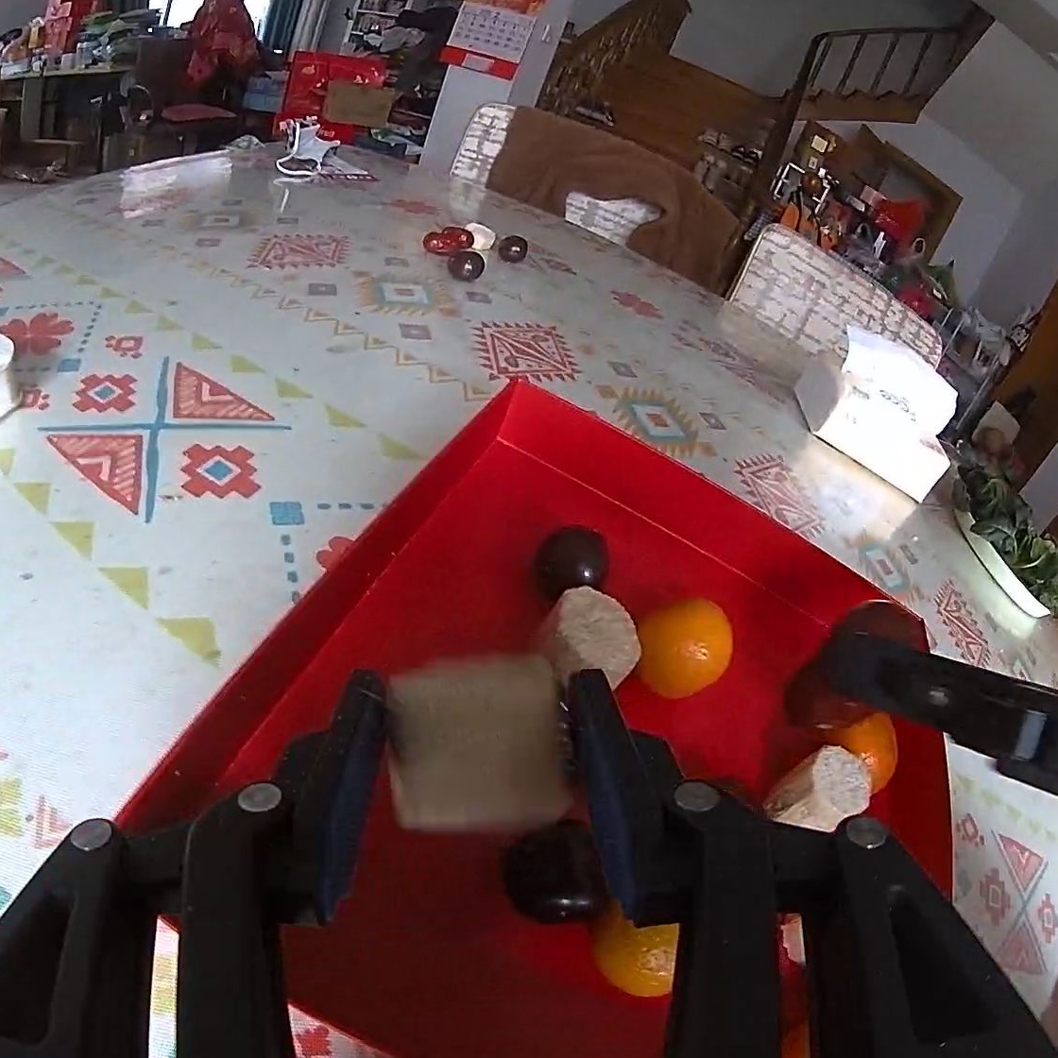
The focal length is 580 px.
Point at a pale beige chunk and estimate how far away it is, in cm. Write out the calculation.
Location: (472, 725)
Endpoints: (393, 754), (560, 737)
Apparent size = √((560 − 393)² + (754 − 737)²) = 168 px
Physical size ≈ 3.4 cm
Depth = focal length × physical size / apparent size = 580 × 3.4 / 168 = 11.7 cm
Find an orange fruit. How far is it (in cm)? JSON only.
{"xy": [688, 640], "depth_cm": 17.3}
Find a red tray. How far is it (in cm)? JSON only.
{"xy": [425, 964], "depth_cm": 11.2}
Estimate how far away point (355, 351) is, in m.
0.294
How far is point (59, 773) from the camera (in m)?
0.116
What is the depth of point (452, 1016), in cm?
10.4
